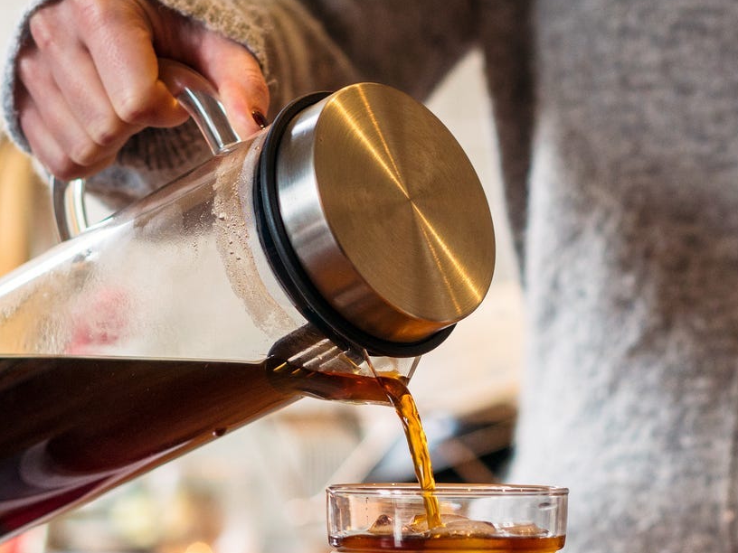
Can you estimate how long the black rubber gasket ring is? A rough figure will do. Reply in plain English. -> Physically, the black rubber gasket ring is about 82 millimetres in length.
is the stainless steel carafe lid at x=374, y=217 thinner than 40 millimetres across
(Y/N) -> N.
For this image, determine the depth of the stainless steel carafe lid at x=374, y=217. A rough figure will do. Reply in plain English. -> Looking through the camera, the stainless steel carafe lid at x=374, y=217 is about 910 millimetres away.
please estimate depth for the glass carafe at x=170, y=320
A rough figure will do. Reply in plain English. -> Along the camera's viewing axis, the glass carafe at x=170, y=320 is 953 millimetres out.
How much distance separates the camera from the black rubber gasket ring? A rough figure will do. Reply in plain English. -> From the viewpoint of this photo, the black rubber gasket ring is 905 millimetres away.
